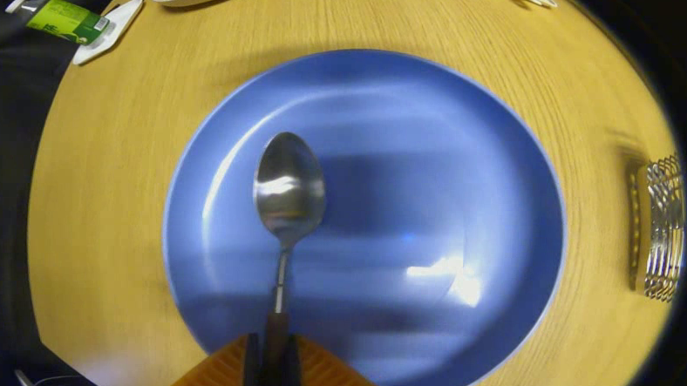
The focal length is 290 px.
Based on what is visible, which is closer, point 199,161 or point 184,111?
point 199,161

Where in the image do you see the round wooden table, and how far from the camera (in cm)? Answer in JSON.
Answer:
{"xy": [102, 192], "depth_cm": 19.0}

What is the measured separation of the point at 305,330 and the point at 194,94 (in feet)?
0.68

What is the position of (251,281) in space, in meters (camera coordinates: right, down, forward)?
(-0.050, 0.056, 0.144)

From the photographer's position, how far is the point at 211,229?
5.91 inches

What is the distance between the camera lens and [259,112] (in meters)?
0.15

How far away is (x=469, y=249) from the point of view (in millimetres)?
133

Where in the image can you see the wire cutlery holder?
(663,228)

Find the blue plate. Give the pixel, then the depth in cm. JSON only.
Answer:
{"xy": [451, 166], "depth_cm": 14.2}

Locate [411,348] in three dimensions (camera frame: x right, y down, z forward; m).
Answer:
(0.040, 0.089, 0.126)

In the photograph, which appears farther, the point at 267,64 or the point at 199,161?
the point at 267,64

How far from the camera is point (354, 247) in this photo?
143 mm

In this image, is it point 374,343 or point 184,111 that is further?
point 184,111

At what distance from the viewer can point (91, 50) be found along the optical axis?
0.821 ft

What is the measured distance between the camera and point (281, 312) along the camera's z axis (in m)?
0.13

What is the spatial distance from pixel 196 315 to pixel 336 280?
8.1 centimetres

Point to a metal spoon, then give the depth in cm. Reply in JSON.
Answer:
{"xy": [289, 192], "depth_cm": 13.9}

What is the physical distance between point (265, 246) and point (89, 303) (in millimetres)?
217

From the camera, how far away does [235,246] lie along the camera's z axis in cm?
14.9

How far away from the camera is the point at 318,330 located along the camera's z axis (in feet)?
0.44

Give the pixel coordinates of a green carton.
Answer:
[63,19]

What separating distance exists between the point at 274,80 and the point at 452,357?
0.637 ft
